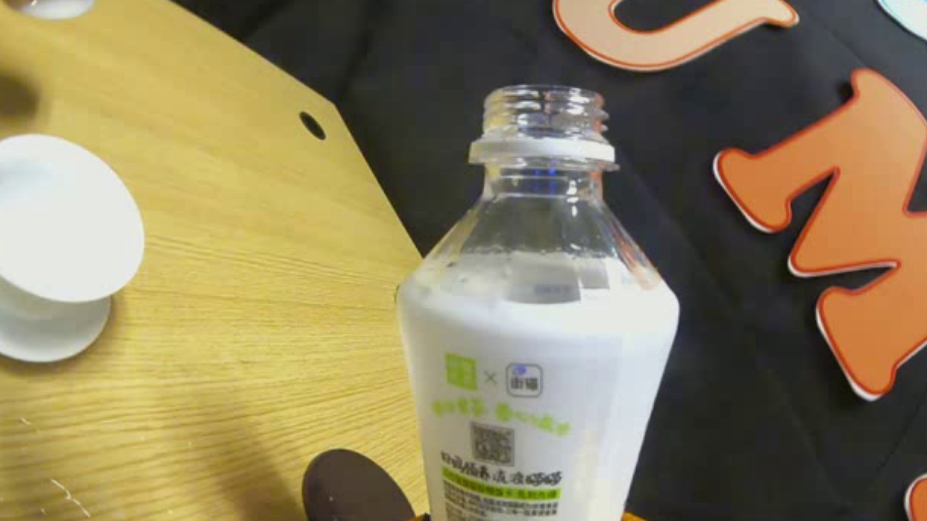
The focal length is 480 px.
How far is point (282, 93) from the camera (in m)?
0.549
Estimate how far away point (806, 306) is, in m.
0.442
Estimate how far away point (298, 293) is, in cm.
37.0
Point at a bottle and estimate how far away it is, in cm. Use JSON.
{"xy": [536, 301], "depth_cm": 8.0}
